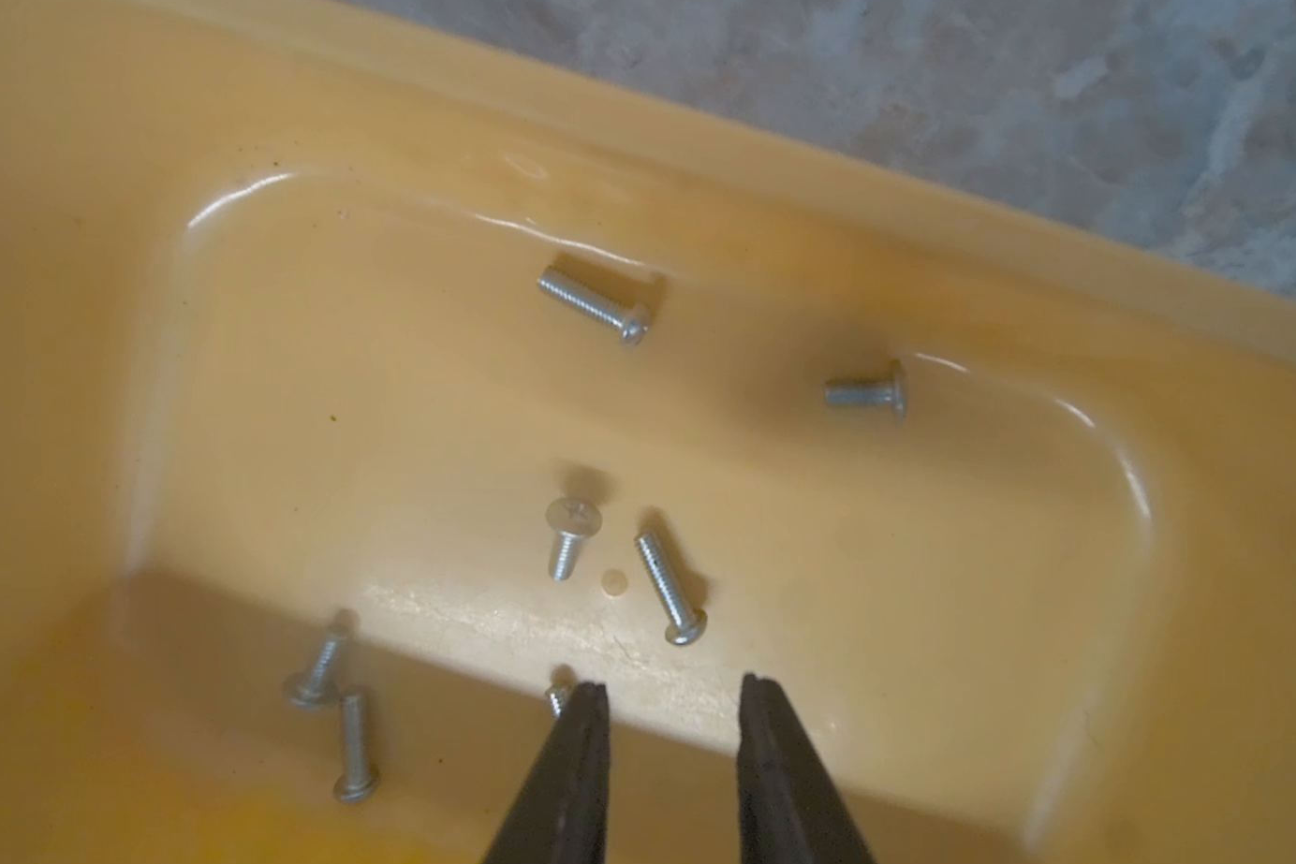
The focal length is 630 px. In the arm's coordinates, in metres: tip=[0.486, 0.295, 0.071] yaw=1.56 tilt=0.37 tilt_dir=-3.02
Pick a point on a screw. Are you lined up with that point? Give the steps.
Screw: pixel (684, 630)
Spot straight below the gripper: (687, 578)
Gap right in the picture ≈ 0.000 m
Gap up in the picture ≈ -0.011 m
Picture right, in the arm's axes = (cos(yaw), sin(yaw)) = (cos(1.56), sin(1.56)) = (0.011, 1.000)
Picture up, in the arm's axes = (-sin(yaw), cos(yaw)) = (-1.000, 0.011)
Move = gap right × picture right + gap up × picture up = 0.000 × (0.011, 1.000) + (-0.011) × (-1.000, 0.011) = (0.011, 0.000) m
Goal = tip + move = (0.486, 0.295) + (0.011, 0.000) = (0.497, 0.295) m
Length of the move = √(0.011² + 0.000²) = 0.011 m
Lined up (within 0.02 m)? 0.011 < 0.02, so yes
